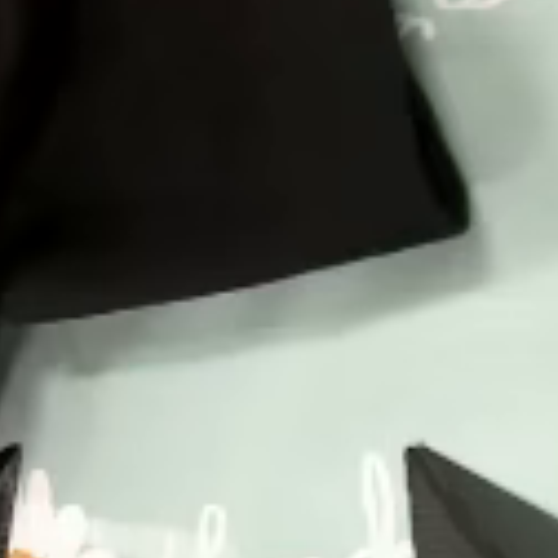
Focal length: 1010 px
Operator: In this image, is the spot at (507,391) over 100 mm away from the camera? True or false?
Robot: True
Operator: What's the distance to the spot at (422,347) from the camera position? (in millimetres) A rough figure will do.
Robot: 250 mm from the camera.
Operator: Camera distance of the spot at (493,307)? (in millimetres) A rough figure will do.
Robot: I'd say 235 mm.
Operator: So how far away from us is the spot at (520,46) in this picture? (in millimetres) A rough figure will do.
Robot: That's 213 mm.
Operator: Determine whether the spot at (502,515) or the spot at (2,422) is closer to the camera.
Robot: Going with the spot at (502,515).
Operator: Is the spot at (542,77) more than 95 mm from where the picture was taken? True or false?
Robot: True
